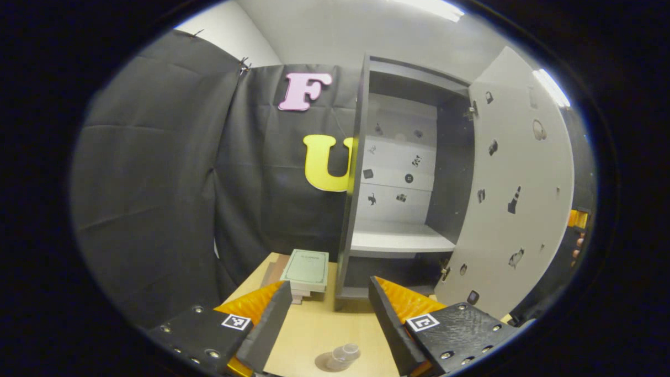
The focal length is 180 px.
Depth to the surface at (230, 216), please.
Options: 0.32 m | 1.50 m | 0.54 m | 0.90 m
0.90 m

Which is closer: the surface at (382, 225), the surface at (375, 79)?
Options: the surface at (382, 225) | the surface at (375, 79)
the surface at (375, 79)

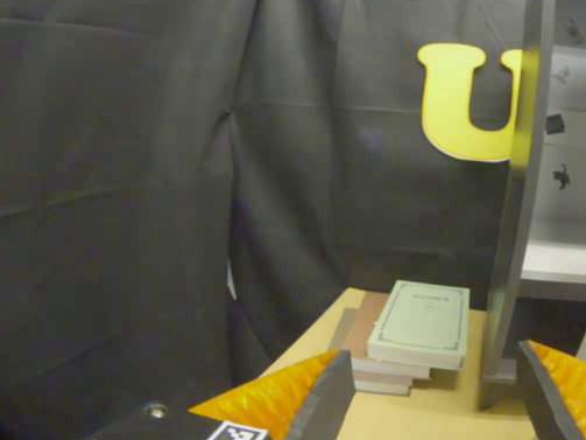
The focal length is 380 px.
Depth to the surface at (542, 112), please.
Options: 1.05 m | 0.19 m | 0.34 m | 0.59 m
0.34 m

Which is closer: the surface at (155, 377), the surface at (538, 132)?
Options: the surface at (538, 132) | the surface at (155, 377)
the surface at (538, 132)

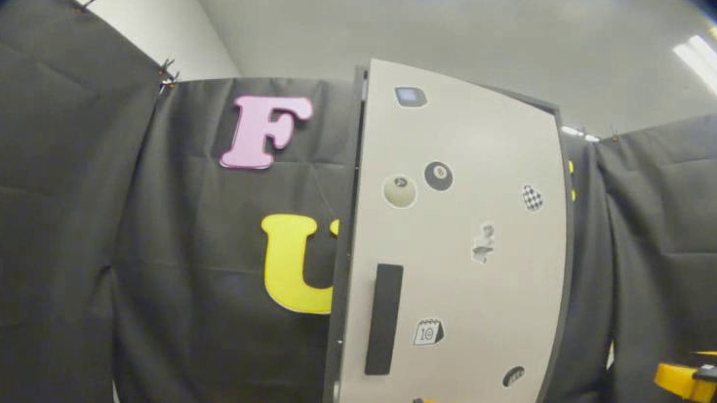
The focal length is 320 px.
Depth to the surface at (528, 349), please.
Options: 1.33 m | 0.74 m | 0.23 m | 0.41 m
0.41 m

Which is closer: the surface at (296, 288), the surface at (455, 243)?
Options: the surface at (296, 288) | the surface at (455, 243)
the surface at (455, 243)

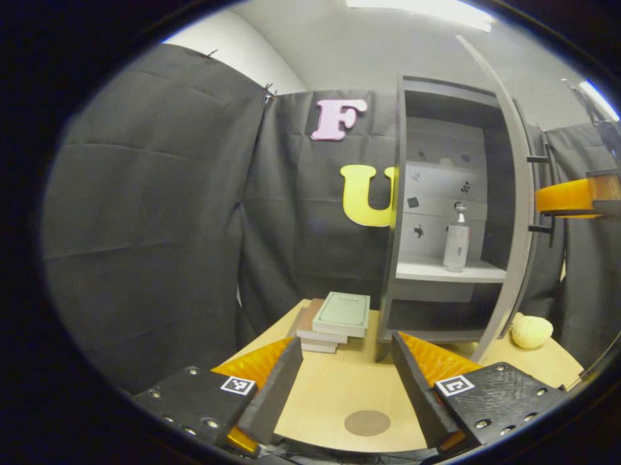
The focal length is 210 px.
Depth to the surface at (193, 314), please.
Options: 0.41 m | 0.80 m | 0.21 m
0.80 m

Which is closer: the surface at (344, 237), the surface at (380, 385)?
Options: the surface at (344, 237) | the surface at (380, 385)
the surface at (380, 385)

